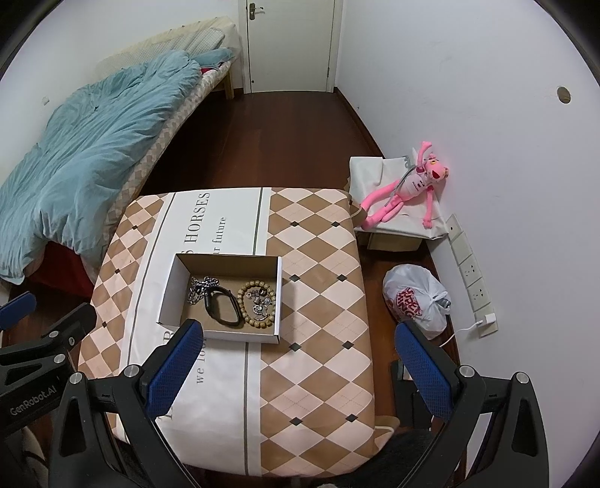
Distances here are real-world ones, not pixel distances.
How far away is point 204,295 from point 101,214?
1.329 feet

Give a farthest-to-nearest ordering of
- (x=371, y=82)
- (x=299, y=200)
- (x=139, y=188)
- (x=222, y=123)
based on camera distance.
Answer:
1. (x=222, y=123)
2. (x=371, y=82)
3. (x=139, y=188)
4. (x=299, y=200)

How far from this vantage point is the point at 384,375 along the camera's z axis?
701mm

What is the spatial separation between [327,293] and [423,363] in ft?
1.036

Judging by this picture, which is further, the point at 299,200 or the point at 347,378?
the point at 299,200

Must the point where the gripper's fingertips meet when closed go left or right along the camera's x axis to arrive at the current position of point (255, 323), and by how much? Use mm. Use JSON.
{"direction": "left", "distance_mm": 68}

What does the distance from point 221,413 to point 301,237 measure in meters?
0.348

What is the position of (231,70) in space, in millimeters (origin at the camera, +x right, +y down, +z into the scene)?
(-661, -1834, 1686)

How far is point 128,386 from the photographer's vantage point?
5.3 centimetres

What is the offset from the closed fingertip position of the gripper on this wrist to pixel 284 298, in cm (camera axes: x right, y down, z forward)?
(-2.4, 3.6, 25.7)

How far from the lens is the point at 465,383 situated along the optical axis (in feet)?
0.183

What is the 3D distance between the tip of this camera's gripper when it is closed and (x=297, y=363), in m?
0.239

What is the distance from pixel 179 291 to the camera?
354mm

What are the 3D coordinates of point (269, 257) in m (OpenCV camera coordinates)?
(-0.043, 0.004, 0.349)

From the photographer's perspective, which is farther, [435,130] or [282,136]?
[282,136]

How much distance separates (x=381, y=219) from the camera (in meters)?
0.799

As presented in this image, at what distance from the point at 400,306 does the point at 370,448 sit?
20.15 inches

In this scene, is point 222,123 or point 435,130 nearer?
point 435,130

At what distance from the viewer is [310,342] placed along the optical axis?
1.143 ft

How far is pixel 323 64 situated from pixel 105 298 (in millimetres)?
2504

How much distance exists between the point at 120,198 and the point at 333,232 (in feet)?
2.031

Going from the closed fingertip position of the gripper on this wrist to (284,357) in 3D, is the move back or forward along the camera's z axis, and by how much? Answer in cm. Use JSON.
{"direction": "forward", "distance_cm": 20.5}

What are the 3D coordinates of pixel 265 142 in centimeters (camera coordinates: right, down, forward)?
(-21.6, -75.1, 141.0)

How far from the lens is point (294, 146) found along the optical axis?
4.551ft

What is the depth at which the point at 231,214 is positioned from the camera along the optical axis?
1.575ft

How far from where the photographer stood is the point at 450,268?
0.737 m

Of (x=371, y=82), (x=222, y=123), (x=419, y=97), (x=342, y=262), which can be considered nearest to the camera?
(x=342, y=262)
